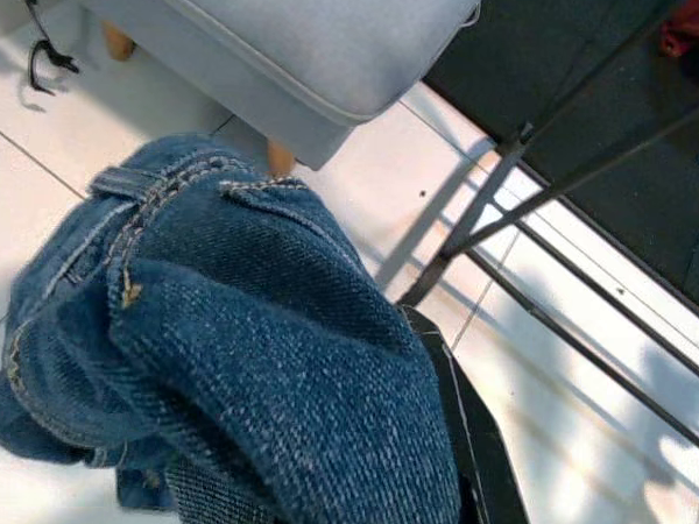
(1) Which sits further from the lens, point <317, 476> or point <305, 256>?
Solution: point <305, 256>
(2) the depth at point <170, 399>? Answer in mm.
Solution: 60
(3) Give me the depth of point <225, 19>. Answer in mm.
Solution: 481
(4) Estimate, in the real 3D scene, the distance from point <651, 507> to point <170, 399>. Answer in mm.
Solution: 1062
